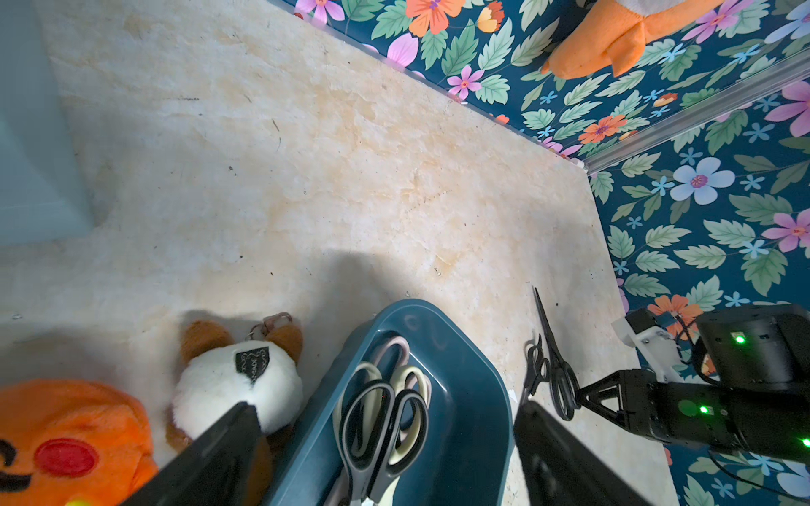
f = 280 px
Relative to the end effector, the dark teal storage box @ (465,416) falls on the right.
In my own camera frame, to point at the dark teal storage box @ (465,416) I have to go down.
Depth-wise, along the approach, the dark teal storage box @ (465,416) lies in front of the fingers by 11.0 centimetres.
